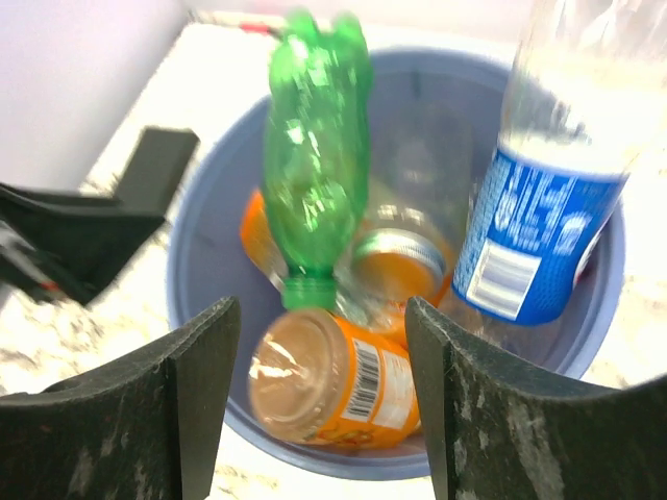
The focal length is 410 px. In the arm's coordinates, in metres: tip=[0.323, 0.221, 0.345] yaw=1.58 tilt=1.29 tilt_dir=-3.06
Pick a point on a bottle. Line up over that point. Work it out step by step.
Bottle: pixel (329, 382)
Where the gripper would land: (348, 331)
Gap right in the picture ≈ -0.007 m
Gap up in the picture ≈ -0.023 m
Picture right, in the arm's axes = (cos(yaw), sin(yaw)) = (cos(1.58), sin(1.58)) = (-0.009, 1.000)
Picture up, in the arm's axes = (-sin(yaw), cos(yaw)) = (-1.000, -0.009)
Move = gap right × picture right + gap up × picture up = -0.007 × (-0.009, 1.000) + (-0.023) × (-1.000, -0.009) = (0.023, -0.007) m
Goal = tip + move = (0.323, 0.221) + (0.023, -0.007) = (0.346, 0.214) m
Distance to move = √(0.023² + (-0.007)²) = 0.024 m
Lined up to begin with (within 0.02 m)? 0.024 ≥ 0.02, so no
